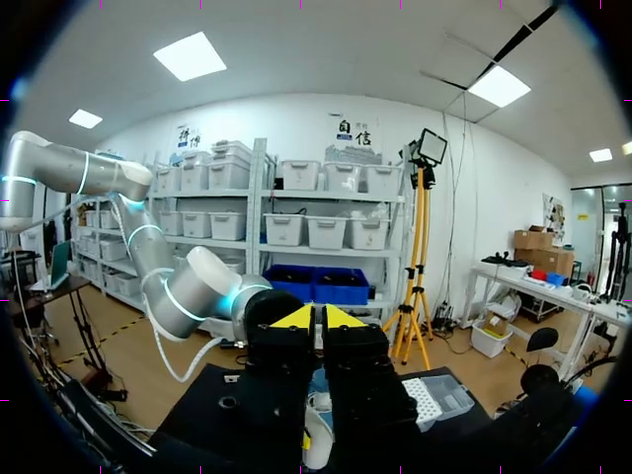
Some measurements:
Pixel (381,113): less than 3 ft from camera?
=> nope
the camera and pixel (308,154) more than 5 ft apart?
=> yep
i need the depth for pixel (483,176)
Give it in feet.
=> 6.7 ft
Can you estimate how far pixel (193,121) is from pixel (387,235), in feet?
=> 8.9 ft
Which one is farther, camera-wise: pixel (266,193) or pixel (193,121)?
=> pixel (193,121)
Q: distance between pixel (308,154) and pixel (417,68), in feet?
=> 4.8 ft
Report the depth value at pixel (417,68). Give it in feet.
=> 4.5 ft
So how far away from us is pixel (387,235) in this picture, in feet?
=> 6.4 ft
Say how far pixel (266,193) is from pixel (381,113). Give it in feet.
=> 5.2 ft
